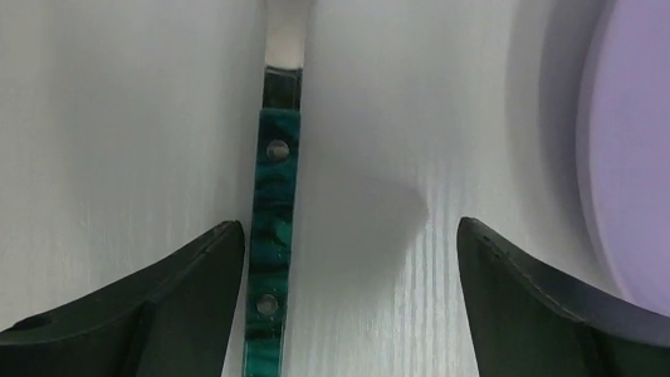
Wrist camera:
[request] How far ahead of your fingertips is the purple plate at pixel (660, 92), counting only the way the gripper faces? Tell me briefly.
[reply] About 0.054 m along the axis.
[request] For the purple plate, what's the left/right correction for the gripper? Tell me briefly.
[reply] My estimate is 0.113 m right.
